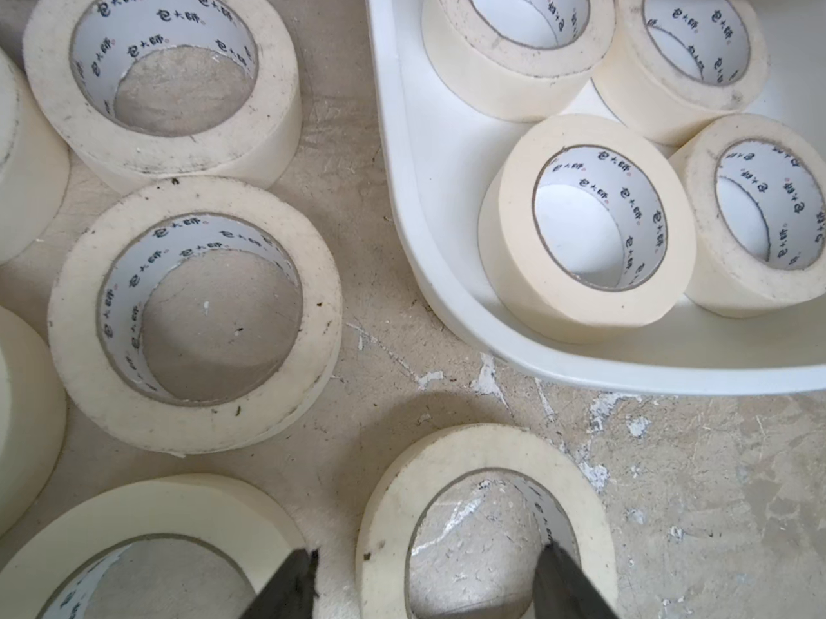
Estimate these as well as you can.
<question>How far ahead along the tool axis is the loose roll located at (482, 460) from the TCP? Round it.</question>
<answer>0.09 metres.</answer>
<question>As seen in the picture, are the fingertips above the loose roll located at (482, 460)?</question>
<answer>No.</answer>
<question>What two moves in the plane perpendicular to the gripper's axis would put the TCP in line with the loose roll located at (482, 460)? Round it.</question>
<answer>0.02 metres to the right; 0.05 metres down.</answer>
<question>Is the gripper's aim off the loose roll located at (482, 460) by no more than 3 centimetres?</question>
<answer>No.</answer>
